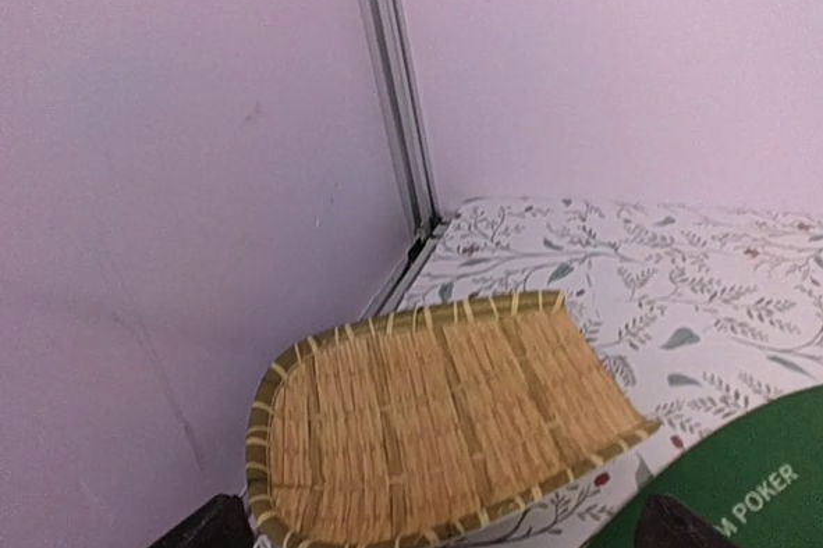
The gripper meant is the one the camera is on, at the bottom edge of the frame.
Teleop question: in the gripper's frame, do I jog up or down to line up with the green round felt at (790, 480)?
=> down
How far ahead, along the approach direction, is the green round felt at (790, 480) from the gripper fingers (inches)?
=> 2.6 in
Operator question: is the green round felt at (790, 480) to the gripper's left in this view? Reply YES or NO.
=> NO
